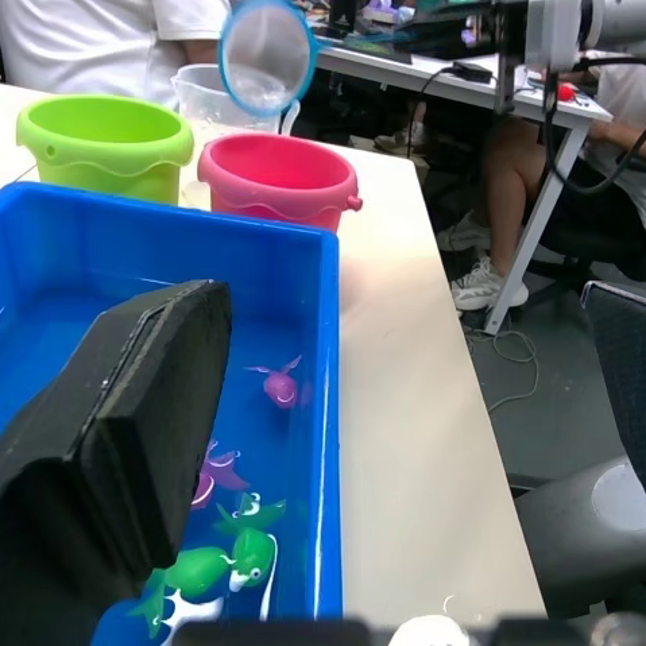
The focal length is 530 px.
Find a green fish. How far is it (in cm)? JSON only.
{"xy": [254, 517], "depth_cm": 24.1}
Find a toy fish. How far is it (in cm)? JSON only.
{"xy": [281, 386], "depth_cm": 30.7}
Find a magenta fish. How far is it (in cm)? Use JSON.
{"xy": [217, 470], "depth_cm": 25.6}
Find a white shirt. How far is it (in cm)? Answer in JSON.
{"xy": [116, 46], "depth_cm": 88.6}
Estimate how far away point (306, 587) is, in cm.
17.5
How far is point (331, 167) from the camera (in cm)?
42.9
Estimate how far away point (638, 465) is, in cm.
8.3
